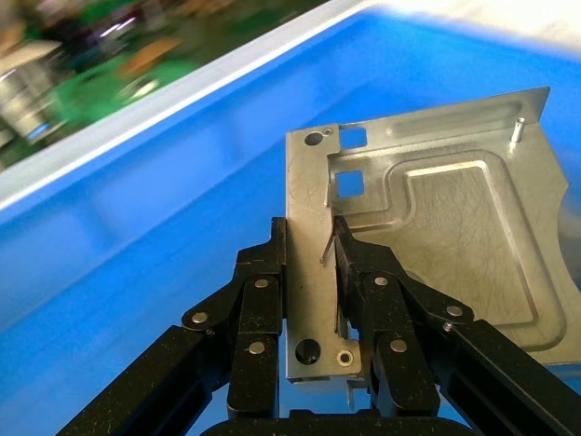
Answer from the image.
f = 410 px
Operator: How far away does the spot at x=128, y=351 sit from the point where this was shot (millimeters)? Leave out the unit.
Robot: 248
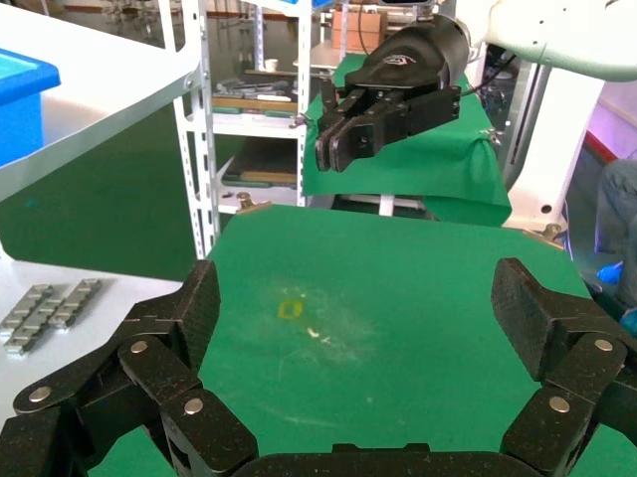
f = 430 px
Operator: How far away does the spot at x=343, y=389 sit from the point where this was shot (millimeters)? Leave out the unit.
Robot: 495
